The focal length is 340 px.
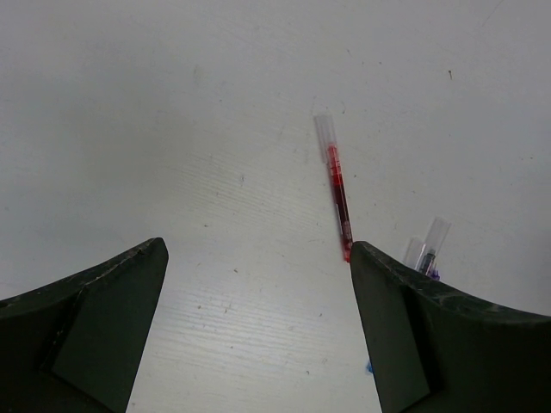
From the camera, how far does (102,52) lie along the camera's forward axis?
0.865ft

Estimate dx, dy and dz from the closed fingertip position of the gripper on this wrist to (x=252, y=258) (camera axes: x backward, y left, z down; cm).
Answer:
(-15.2, 0.9, 2.7)

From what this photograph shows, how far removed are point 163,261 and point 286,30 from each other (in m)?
0.254

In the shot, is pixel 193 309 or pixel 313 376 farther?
pixel 313 376

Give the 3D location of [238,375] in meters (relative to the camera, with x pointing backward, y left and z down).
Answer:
(-0.299, 0.028, 0.148)

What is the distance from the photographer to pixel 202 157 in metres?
0.288

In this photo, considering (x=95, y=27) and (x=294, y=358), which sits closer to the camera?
(x=95, y=27)

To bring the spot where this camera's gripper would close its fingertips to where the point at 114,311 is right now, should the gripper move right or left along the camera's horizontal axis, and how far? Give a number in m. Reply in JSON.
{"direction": "left", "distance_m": 0.042}

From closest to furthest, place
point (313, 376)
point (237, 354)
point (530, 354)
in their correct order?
point (530, 354)
point (237, 354)
point (313, 376)

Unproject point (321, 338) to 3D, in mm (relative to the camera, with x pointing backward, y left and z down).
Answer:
(-322, -50, 123)

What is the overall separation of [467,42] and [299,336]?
0.365 metres

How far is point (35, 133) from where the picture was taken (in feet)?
0.823

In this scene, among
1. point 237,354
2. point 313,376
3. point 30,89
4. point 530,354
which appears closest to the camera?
point 530,354

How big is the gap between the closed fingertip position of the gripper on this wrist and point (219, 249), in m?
0.149

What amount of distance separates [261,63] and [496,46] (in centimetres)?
28.6

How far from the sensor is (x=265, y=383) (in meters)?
0.306

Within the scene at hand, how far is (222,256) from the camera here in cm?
29.4

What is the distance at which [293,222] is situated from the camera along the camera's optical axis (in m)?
0.313

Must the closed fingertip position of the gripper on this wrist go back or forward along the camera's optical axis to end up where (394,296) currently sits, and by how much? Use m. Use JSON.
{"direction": "back", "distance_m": 0.052}

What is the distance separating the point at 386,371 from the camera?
0.105 m

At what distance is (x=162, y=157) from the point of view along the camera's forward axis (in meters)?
0.278

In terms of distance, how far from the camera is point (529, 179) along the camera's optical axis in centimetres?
40.2

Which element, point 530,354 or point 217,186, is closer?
point 530,354

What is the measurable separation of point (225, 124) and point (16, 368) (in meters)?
0.252

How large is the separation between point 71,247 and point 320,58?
0.272m

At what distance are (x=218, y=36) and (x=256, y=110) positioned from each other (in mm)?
71

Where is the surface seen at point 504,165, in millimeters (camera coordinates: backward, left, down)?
(-390, -275, -51)
